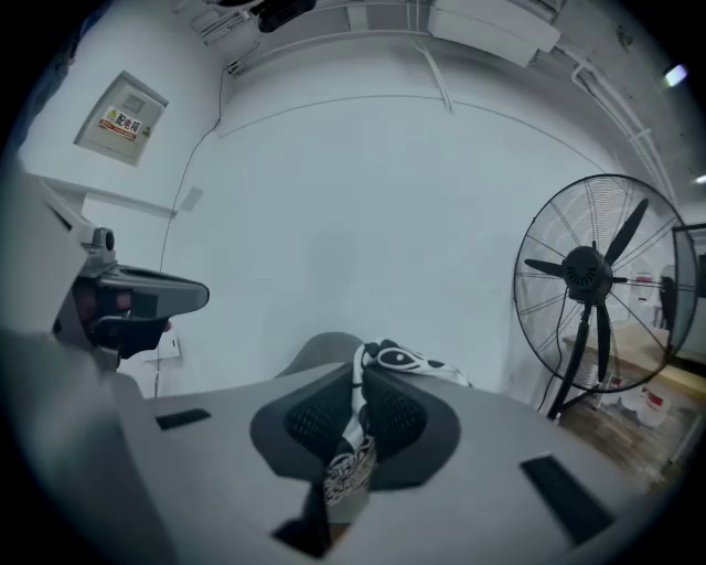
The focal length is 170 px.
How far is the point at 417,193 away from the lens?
27.49 inches

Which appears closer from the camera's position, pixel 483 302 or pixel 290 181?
pixel 483 302

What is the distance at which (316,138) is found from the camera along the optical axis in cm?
74.8

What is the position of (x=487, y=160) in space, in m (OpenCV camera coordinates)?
(0.694, -0.656, 0.642)

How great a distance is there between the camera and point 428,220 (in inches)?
27.44

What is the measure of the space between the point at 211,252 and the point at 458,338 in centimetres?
147.8

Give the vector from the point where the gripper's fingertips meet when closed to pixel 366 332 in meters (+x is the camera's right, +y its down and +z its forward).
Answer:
(0.046, 0.178, 0.634)

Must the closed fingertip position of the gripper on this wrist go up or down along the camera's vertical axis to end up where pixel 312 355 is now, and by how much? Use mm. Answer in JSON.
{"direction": "down", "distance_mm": 256}

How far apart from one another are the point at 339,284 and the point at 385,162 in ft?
2.087

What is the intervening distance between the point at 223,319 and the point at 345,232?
89.5 centimetres

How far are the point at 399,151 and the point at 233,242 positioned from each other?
103.2 cm

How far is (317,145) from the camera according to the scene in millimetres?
748

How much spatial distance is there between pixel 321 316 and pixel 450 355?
64.4 centimetres

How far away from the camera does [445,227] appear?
68.9cm

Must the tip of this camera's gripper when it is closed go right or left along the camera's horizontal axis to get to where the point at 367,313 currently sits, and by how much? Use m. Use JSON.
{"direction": "right", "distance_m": 0.051}

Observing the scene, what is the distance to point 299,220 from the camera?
768 mm

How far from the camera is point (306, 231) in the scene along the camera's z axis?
0.765 m

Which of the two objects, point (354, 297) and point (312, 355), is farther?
point (354, 297)

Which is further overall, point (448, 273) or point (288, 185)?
point (288, 185)

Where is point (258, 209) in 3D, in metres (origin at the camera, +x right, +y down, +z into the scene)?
(-0.548, -0.403, 0.795)

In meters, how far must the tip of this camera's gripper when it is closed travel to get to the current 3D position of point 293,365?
0.647

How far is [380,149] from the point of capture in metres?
0.710

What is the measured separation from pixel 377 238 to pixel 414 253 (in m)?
0.174

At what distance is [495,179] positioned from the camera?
2.106ft

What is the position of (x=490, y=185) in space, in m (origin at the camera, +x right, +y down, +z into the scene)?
(0.676, -0.493, 0.649)
